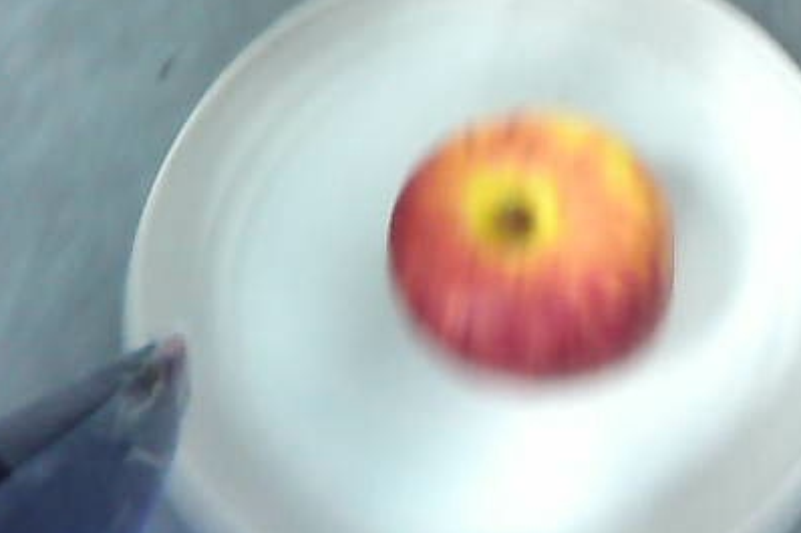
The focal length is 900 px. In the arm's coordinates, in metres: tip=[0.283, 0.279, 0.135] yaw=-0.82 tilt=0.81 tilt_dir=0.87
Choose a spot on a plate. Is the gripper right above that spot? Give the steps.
Plate: at (379, 487)
Where the gripper would land: (556, 469)
Offset right in the picture ~ -0.007 m
Offset up in the picture ~ -0.022 m
Picture right, in the arm's axes = (cos(yaw), sin(yaw)) = (cos(-0.82), sin(-0.82)) = (0.682, -0.731)
Picture up, in the arm's axes = (-sin(yaw), cos(yaw)) = (0.731, 0.682)
Move = offset right * picture right + offset up * picture up = -0.007 * (0.682, -0.731) + (-0.022) * (0.731, 0.682) = (-0.021, -0.010) m
Target = tip + move = (0.283, 0.279) + (-0.021, -0.010) = (0.262, 0.269) m
Distance to move = sqrt((-0.021)**2 + (-0.010)**2) = 0.023 m
Lined up (within 0.02 m)? 0.023 >= 0.02, so no
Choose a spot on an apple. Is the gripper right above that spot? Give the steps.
Apple: at (530, 228)
Where the gripper would land: (556, 469)
Offset right in the picture ~ -0.001 m
Offset up in the picture ~ 0.042 m
Picture right, in the arm's axes = (cos(yaw), sin(yaw)) = (cos(-0.82), sin(-0.82)) = (0.682, -0.731)
Picture up, in the arm's axes = (-sin(yaw), cos(yaw)) = (0.731, 0.682)
Move = offset right * picture right + offset up * picture up = -0.001 * (0.682, -0.731) + 0.042 * (0.731, 0.682) = (0.030, 0.029) m
Target = tip + move = (0.283, 0.279) + (0.030, 0.029) = (0.313, 0.308) m
Distance to move = sqrt(0.030**2 + 0.029**2) = 0.042 m
Lined up (within 0.02 m)? 0.042 >= 0.02, so no
